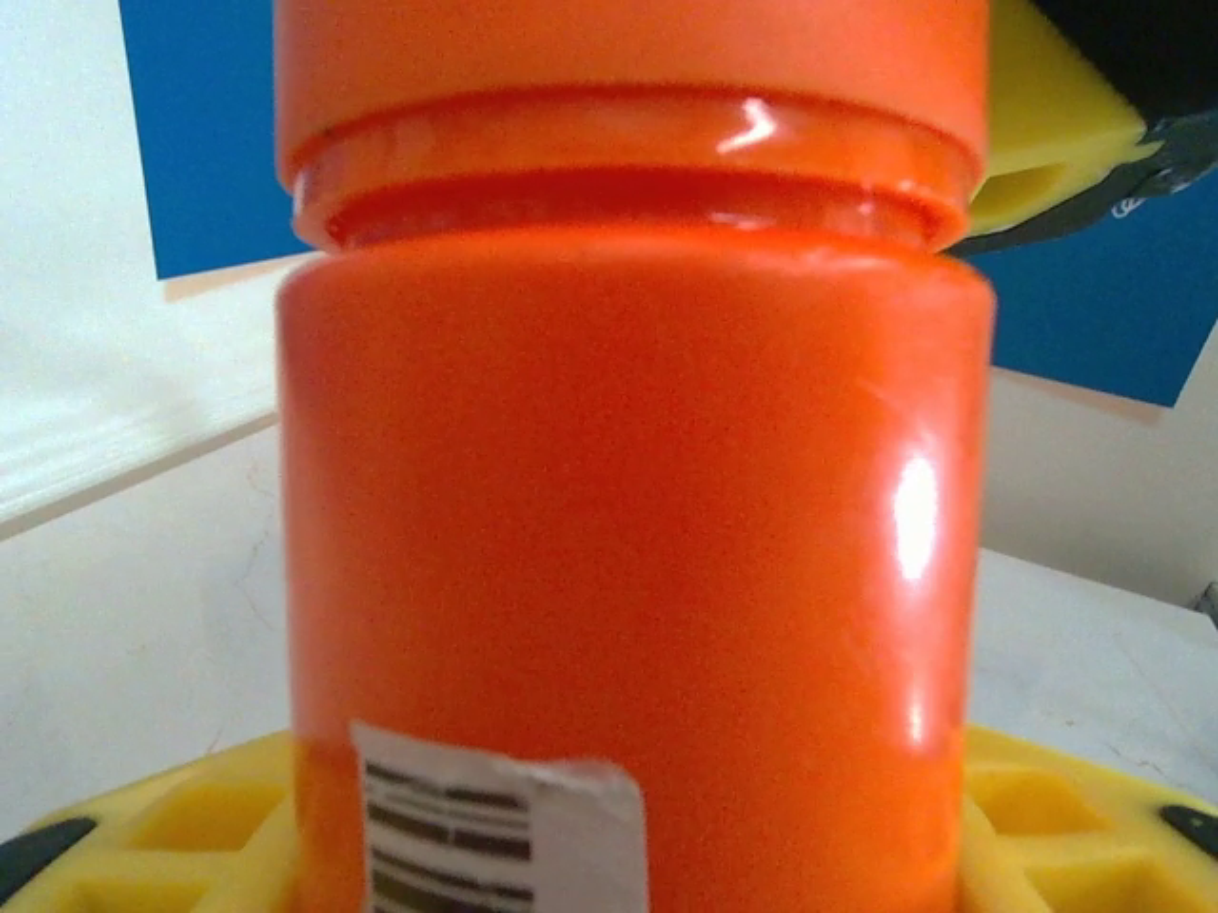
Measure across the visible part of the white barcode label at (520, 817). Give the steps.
Physical size ≈ 2.0 cm
Opposite edges: (364, 817), (644, 817)
Size in the image = 644 − 364 = 280 px
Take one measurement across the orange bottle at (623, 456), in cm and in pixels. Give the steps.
Physical size ≈ 5.1 cm
Opposite edges: (284, 456), (979, 456)
Size in the image = 979 − 284 = 695 px
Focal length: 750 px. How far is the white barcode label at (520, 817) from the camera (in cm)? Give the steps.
Distance from the camera = focal length × physical size / size in the image = 750 × 2.0 / 280 = 5.4 cm
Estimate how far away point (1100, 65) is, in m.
0.08
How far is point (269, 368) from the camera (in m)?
0.61
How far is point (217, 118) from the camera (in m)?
0.51
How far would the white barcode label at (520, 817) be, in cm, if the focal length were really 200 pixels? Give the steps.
Distance from the camera = focal length × physical size / size in the image = 200 × 2.0 / 280 = 1.4 cm
